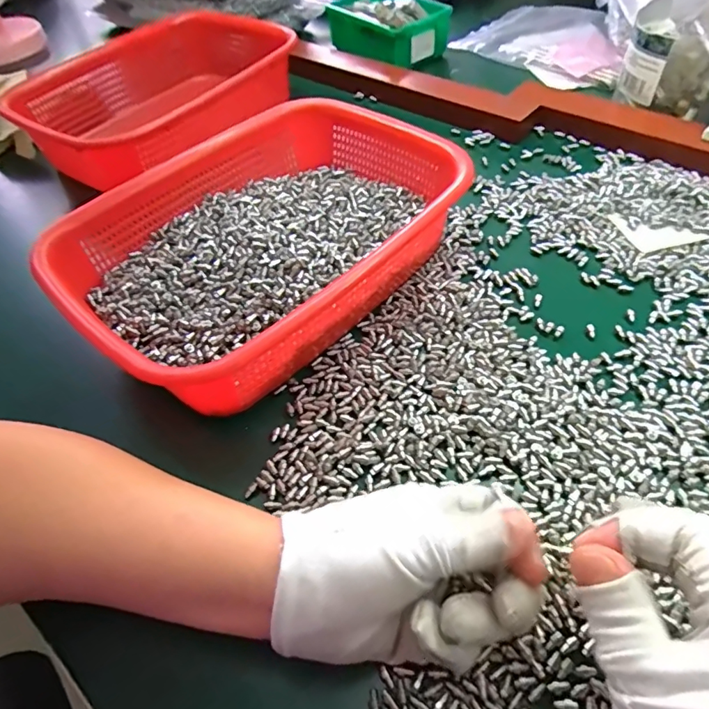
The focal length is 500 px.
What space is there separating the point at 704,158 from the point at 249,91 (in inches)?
17.25

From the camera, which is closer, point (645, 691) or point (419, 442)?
point (645, 691)

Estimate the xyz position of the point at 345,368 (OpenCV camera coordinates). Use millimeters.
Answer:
(-6, 9, 345)

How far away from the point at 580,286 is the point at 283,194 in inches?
9.77

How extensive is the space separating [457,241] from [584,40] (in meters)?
0.398

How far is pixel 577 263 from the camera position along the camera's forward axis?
397mm

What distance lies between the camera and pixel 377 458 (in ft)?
0.989

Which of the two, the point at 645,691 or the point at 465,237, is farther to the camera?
the point at 465,237

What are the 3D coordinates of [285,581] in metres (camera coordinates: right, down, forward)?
(-0.027, 0.089, 0.198)

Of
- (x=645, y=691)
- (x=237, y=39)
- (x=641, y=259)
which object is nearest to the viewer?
(x=645, y=691)

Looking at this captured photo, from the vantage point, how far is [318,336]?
13.00 inches

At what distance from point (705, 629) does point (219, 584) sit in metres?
0.176

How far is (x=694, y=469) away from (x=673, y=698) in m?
0.165

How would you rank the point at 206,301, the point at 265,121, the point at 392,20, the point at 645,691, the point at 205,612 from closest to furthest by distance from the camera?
1. the point at 645,691
2. the point at 205,612
3. the point at 206,301
4. the point at 265,121
5. the point at 392,20

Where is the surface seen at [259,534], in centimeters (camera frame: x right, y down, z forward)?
(-4.1, 7.7, 21.6)

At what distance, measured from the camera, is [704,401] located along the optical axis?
1.015 feet

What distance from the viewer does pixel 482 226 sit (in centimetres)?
43.3

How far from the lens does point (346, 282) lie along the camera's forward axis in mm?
299

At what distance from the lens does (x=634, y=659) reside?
0.530ft

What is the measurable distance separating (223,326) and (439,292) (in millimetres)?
161

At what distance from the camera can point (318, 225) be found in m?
0.397

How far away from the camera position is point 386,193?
1.413ft

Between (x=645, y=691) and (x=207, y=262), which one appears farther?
(x=207, y=262)
